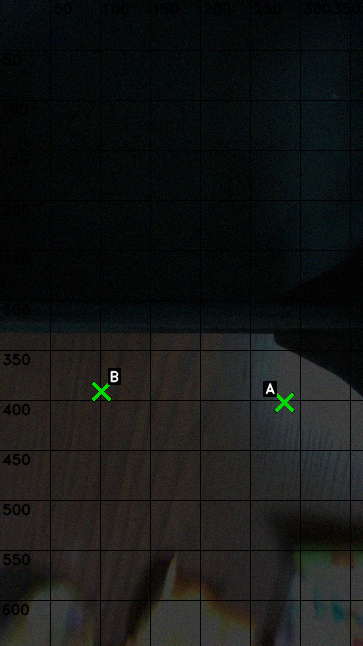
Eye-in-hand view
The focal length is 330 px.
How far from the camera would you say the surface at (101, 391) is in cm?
21.6
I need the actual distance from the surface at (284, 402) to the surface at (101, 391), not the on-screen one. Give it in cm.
11.9
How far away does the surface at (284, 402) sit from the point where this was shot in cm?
20.6
